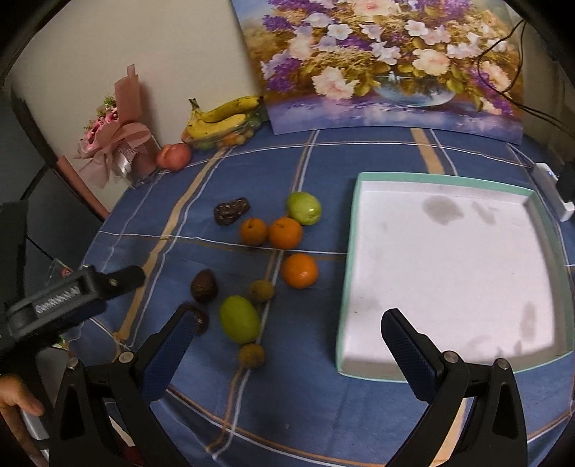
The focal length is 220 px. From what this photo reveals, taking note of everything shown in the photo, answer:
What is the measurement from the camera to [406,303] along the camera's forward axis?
183 millimetres

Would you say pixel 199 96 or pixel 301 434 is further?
pixel 199 96

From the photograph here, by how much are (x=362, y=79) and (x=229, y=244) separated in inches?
14.80

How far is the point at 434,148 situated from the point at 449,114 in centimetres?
11.5

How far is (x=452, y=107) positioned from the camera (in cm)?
26.6

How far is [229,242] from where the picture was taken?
29.6 cm

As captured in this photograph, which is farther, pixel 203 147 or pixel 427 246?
pixel 203 147

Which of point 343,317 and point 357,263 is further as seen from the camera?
point 357,263

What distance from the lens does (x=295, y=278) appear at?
213 mm

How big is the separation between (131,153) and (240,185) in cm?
35.1

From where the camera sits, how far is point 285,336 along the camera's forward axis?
0.204 meters

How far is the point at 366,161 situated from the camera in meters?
0.305

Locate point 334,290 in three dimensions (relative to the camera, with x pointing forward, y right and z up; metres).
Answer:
(0.216, 0.048, -0.045)

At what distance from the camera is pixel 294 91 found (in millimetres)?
359

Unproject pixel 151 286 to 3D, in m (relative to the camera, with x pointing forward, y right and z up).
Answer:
(0.296, -0.212, -0.062)

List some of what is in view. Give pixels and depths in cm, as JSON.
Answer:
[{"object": "white tray", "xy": [449, 273], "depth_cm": 18.1}]

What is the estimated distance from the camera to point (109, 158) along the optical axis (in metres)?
0.392
